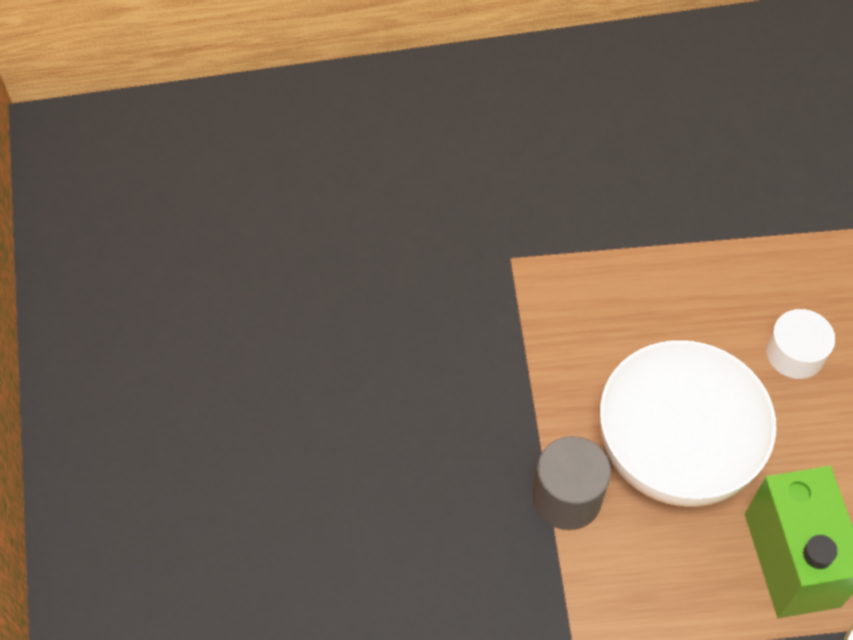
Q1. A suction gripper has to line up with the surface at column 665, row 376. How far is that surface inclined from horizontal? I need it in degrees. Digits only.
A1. 55

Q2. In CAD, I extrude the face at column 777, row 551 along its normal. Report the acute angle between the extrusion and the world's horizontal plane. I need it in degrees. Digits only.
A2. 0

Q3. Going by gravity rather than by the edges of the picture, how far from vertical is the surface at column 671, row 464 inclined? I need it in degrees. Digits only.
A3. 90

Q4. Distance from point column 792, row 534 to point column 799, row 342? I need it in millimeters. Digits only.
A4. 170

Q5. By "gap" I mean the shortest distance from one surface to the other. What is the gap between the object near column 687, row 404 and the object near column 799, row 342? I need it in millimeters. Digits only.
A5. 45

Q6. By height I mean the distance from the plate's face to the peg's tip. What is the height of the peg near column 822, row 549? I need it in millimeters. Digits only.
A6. 10

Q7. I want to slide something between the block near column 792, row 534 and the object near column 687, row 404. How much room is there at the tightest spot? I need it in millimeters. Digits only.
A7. 7

